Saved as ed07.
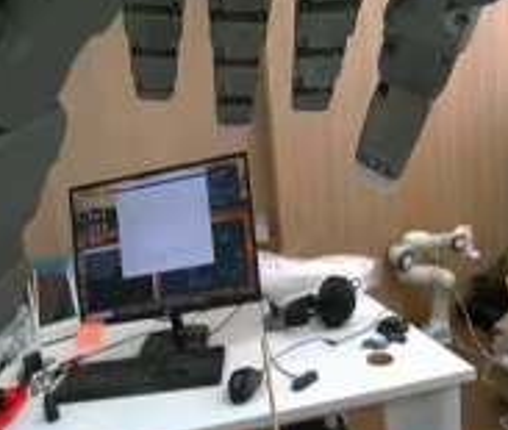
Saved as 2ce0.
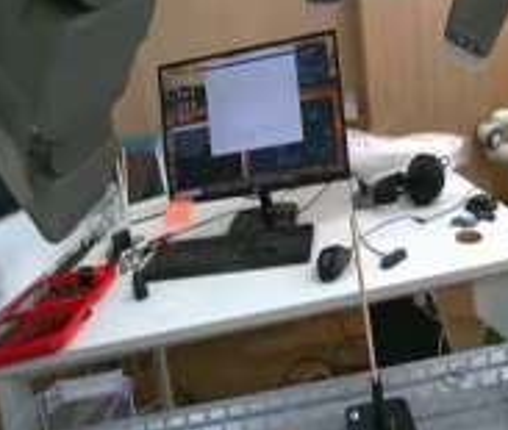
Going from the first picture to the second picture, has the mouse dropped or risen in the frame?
risen
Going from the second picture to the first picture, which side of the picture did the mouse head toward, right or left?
left
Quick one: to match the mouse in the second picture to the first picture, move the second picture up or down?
down
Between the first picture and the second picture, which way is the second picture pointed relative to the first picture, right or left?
left
